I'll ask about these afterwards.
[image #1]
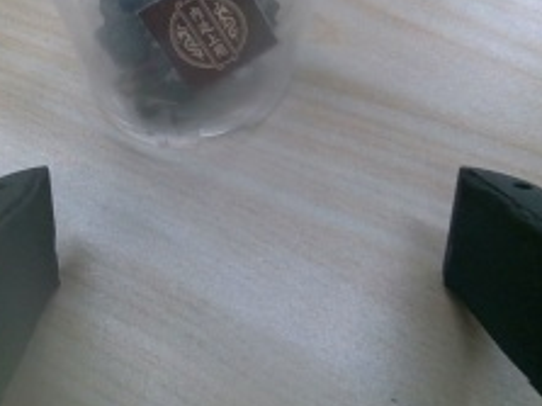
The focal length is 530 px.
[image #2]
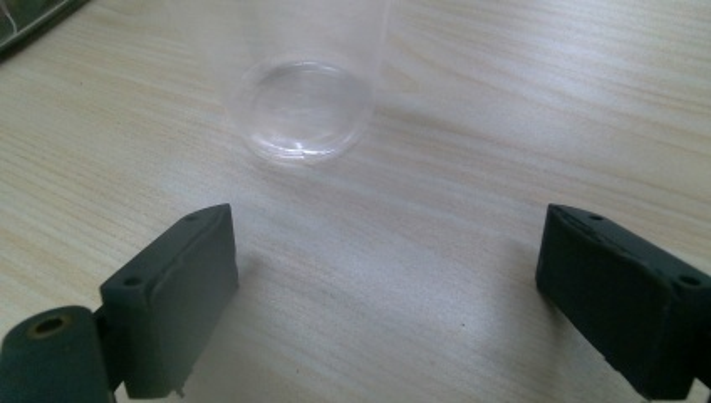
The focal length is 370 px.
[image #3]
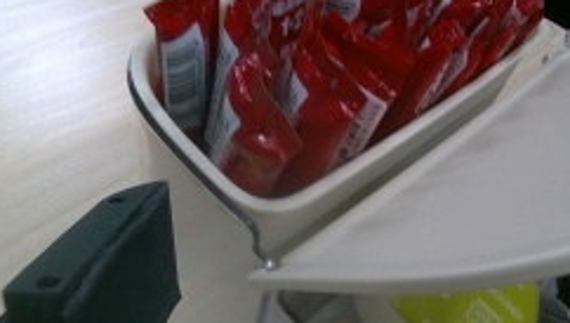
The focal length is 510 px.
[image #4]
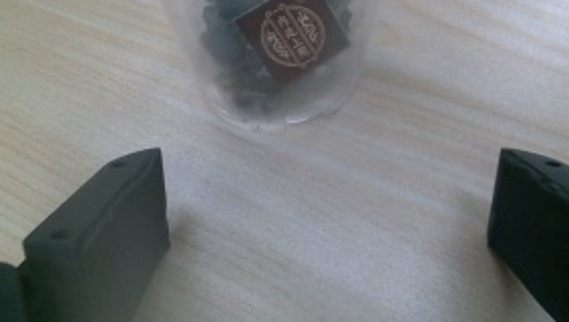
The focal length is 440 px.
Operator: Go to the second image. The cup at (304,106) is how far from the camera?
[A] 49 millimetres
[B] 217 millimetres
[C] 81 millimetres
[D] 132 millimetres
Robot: [D]
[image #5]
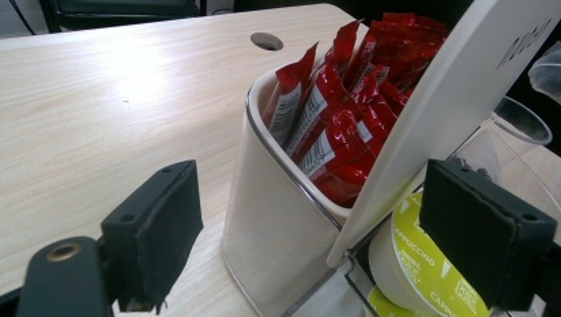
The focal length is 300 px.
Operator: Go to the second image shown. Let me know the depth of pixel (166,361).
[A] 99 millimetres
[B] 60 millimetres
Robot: [B]
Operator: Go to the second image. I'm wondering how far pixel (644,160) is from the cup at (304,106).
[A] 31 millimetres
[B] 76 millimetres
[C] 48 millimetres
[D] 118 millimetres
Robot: [D]
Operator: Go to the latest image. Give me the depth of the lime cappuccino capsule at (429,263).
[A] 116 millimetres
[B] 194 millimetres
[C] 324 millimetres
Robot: [A]
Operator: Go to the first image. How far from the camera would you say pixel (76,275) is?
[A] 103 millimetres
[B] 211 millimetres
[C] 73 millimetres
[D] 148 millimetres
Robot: [A]
